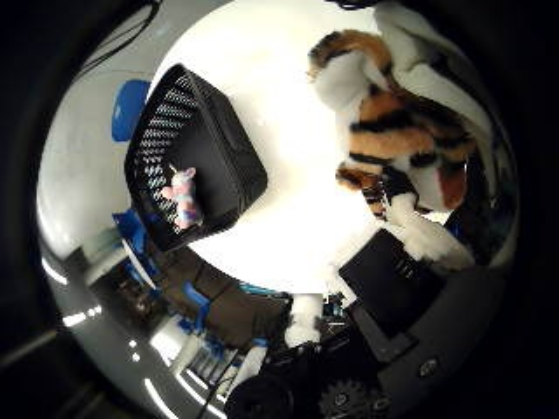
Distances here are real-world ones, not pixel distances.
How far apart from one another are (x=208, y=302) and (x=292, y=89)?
2050 mm

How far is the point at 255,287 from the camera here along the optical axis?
0.498 meters

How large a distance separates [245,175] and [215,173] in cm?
16.6

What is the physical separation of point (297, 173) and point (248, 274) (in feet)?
1.105

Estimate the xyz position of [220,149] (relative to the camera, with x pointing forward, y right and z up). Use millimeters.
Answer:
(125, -59, 60)

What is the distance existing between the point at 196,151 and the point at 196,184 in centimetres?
8.7

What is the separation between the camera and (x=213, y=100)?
6.01 inches

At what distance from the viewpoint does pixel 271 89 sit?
19.7 cm

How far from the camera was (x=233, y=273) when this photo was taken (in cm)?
40.4

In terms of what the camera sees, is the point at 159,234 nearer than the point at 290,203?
No

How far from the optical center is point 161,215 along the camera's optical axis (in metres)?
0.333

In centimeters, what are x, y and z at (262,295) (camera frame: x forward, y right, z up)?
(50.7, -6.4, -39.3)

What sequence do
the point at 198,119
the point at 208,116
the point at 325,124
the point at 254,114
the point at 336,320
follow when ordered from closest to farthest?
the point at 208,116 < the point at 325,124 < the point at 254,114 < the point at 198,119 < the point at 336,320

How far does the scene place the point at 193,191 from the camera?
28.8 cm

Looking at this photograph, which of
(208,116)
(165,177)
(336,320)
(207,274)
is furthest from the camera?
(207,274)

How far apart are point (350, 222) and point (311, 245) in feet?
0.317

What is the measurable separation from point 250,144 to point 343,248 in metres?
0.289

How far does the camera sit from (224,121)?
0.159 meters

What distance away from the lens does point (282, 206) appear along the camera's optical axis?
0.272 meters

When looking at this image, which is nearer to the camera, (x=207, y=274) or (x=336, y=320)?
(x=336, y=320)

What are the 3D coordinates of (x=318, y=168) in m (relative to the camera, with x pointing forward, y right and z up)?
(0.227, 0.074, 0.068)

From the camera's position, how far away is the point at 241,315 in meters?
2.128

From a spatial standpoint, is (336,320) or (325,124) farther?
(336,320)
